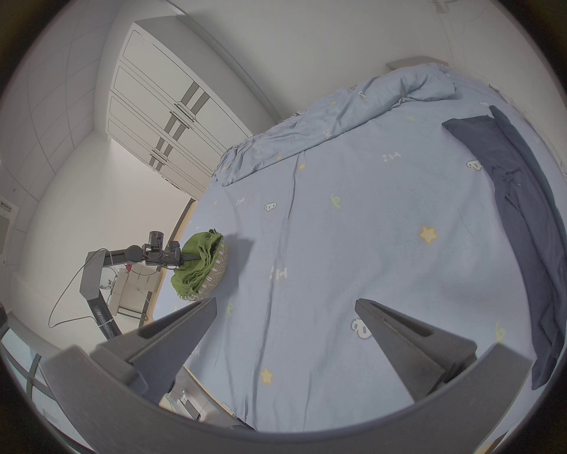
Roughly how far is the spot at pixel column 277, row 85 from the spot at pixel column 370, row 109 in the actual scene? 118.9 centimeters
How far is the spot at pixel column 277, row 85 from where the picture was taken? 113.0 centimeters
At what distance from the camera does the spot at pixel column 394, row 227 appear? 26.3 centimeters
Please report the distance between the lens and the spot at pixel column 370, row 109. 44.6 centimeters
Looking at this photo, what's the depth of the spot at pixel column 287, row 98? 123.3 centimeters
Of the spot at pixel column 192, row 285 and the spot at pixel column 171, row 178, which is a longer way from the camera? The spot at pixel column 171, row 178
